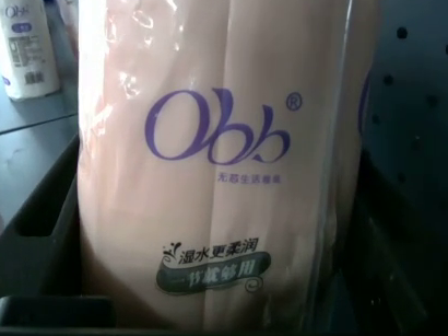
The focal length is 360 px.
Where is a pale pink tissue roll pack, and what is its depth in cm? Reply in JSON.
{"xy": [228, 30], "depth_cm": 6.7}
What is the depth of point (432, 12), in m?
0.18
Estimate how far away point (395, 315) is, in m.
0.07
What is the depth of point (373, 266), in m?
0.08
